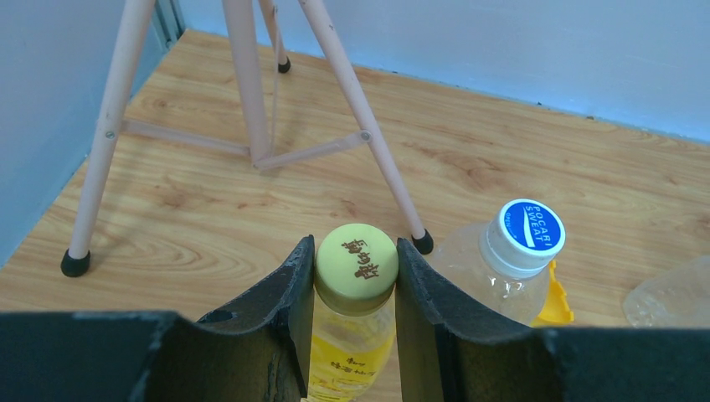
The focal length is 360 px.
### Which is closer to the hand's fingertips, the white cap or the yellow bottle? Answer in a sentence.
The yellow bottle is the closer one.

